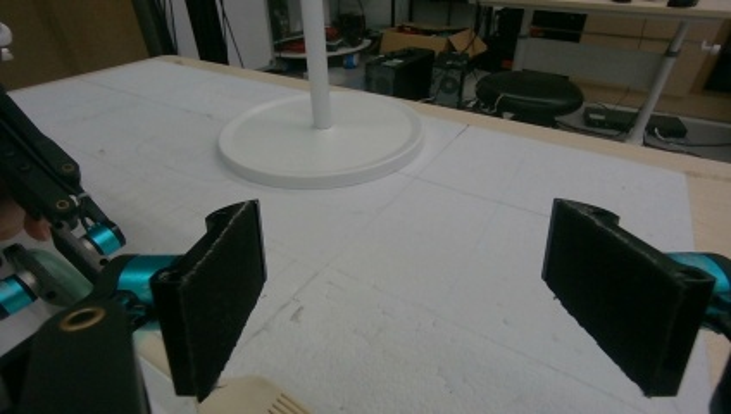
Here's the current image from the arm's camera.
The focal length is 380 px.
[request] distance from camera to the white stand @ (319, 137)? A rough figure will do.
[reply] 14 inches.
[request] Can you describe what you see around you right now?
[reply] I'm looking across a table with a white covering, with my two dark gripper fingers open in front of me. A pole on a round white base stands on the table, and part of another black mechanical device with teal pieces is at the left. Behind the table there's a cluttered room with a black stool, a cardboard box and some electronic equipment.
[request] How far off is pixel (187, 95) from the white stand @ (319, 137)? A rough figure will do.
[reply] 10 inches.
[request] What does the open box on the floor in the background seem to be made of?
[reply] It looks like it's made of brown cardboard.
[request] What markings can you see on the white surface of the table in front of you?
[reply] The white surface has faint straight lines or creases running across it, along with a few small smudges.
